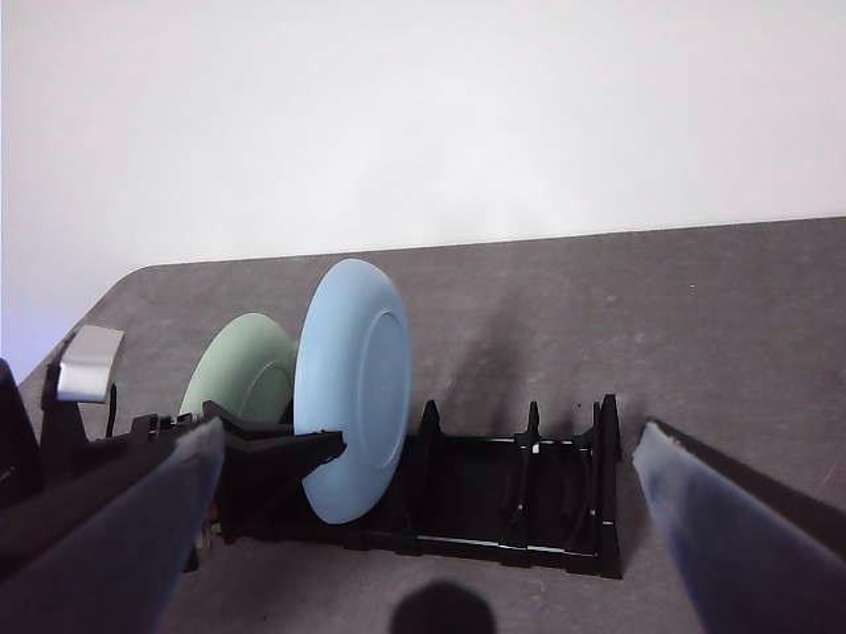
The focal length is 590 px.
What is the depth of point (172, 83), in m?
0.816
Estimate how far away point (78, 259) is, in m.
1.082
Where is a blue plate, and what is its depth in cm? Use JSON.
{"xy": [353, 359], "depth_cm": 41.9}
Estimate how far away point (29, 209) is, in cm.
102.6
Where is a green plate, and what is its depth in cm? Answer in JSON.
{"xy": [245, 369], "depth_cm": 48.5}
